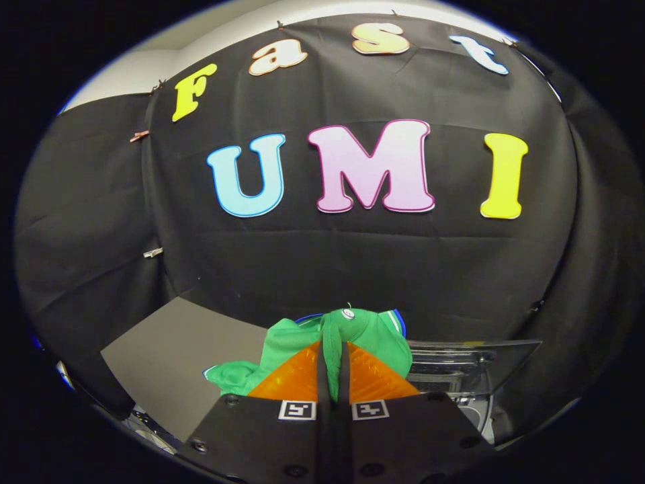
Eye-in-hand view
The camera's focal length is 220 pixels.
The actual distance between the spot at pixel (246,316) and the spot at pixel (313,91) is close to 1.207 m.
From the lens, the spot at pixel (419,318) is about 0.762 m away.
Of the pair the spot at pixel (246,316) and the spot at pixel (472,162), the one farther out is the spot at pixel (246,316).
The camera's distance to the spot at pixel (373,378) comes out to 0.088 m.
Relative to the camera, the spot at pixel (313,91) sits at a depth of 0.542 m.
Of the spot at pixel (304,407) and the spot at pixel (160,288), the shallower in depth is the spot at pixel (304,407).
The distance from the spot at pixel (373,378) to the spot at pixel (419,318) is 0.815 m.
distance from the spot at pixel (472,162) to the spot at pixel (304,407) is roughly 0.728 m
